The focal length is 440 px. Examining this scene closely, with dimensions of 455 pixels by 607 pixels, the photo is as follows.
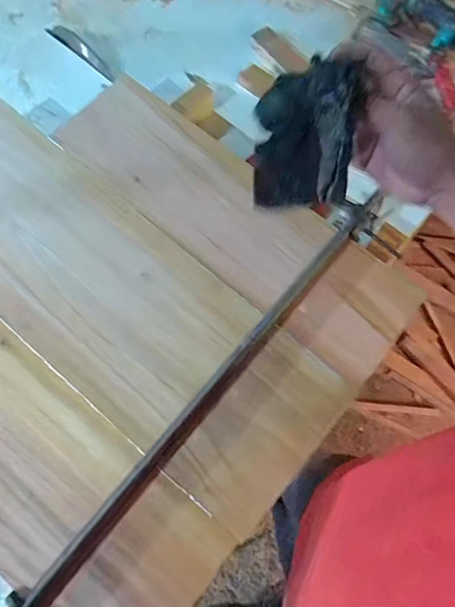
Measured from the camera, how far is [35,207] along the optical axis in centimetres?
64.9

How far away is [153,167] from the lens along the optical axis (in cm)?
68.6

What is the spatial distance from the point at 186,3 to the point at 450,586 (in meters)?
1.009

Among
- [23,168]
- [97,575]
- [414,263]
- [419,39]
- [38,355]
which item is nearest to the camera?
[97,575]

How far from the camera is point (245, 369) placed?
0.598 metres

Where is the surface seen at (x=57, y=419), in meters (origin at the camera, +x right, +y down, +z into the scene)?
(-0.218, 0.149, 0.559)

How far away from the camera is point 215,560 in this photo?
1.707 feet

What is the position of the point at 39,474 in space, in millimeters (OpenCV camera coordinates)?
(-233, 212, 540)

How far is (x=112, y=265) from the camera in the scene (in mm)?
630

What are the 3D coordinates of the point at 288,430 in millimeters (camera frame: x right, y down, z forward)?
(81, 169, 579)

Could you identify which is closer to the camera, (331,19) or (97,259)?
(97,259)

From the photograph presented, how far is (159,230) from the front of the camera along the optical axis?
650mm

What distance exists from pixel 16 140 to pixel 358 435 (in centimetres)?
121.5

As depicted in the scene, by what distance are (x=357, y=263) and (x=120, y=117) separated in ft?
1.456

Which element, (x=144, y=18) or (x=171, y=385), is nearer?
(x=171, y=385)

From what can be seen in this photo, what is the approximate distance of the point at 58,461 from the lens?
546mm

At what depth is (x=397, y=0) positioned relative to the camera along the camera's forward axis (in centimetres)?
82.8

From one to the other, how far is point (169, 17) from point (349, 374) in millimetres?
781

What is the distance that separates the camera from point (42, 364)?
22.71 inches

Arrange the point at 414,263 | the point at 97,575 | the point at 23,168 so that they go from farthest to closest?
the point at 414,263
the point at 23,168
the point at 97,575

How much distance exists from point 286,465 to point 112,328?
29.5 cm

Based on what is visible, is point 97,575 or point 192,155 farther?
point 192,155

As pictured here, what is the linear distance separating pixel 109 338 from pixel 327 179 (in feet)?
1.253
